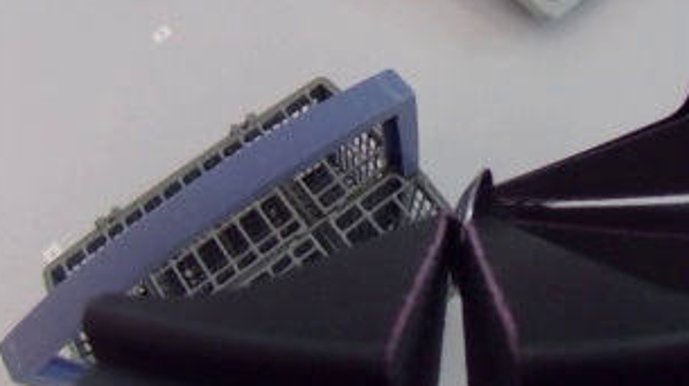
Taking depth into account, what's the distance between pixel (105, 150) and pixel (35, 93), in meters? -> Looks like 0.121 meters.
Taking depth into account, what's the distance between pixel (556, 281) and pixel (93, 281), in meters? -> Looks like 0.162 meters.
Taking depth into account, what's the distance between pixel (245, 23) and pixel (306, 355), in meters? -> Looks like 0.473 meters.
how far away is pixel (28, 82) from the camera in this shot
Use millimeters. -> 461 millimeters, roughly.
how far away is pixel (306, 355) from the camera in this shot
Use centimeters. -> It's about 4.3 centimeters away.
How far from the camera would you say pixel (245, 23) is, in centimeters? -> Its depth is about 47.2 centimeters.
